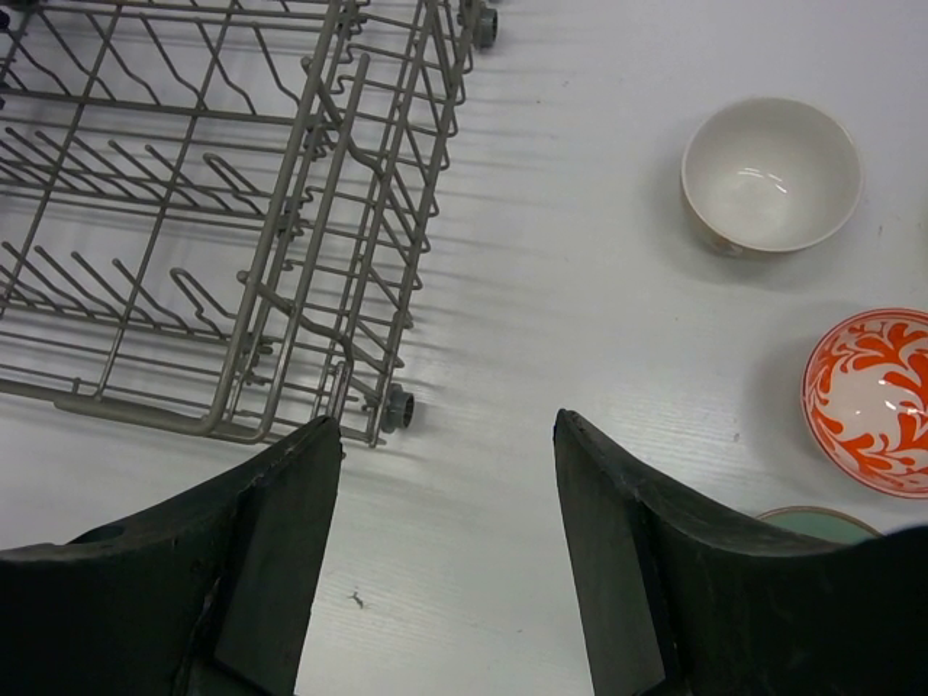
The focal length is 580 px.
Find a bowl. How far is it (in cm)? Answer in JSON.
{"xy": [772, 174], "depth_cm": 41.7}
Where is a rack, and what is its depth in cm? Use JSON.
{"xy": [192, 332], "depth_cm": 44.9}
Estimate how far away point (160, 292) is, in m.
0.465
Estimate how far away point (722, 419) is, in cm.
40.1
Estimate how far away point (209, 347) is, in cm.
45.1
